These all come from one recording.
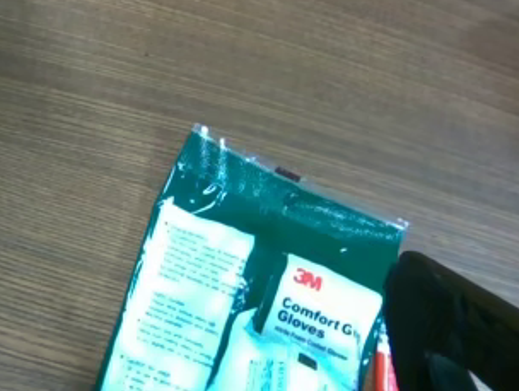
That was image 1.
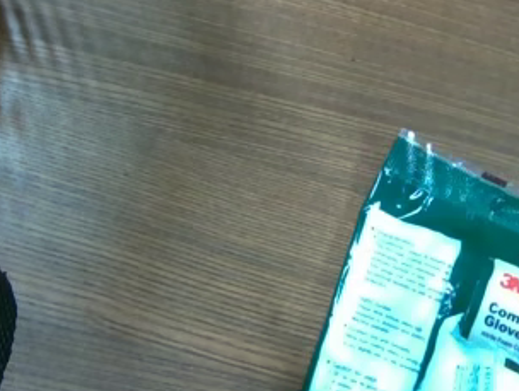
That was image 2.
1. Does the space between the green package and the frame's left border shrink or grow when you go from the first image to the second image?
Grow
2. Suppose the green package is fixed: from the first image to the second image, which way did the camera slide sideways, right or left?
Left
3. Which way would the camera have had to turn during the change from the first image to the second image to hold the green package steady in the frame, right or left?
Right
